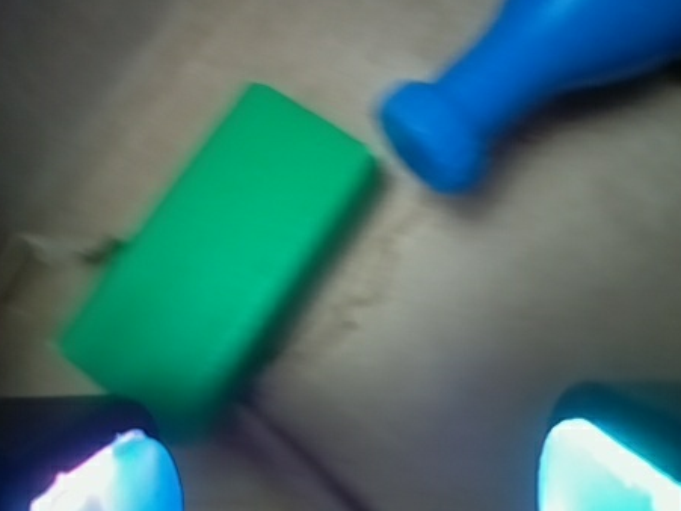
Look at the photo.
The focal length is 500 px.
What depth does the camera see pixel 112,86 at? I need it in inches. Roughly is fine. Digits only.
4
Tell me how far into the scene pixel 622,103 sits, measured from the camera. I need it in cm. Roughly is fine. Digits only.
10
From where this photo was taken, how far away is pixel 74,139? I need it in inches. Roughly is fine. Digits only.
4
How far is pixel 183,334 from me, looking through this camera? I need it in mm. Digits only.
86
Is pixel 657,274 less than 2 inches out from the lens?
No
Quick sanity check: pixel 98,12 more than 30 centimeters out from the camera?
No
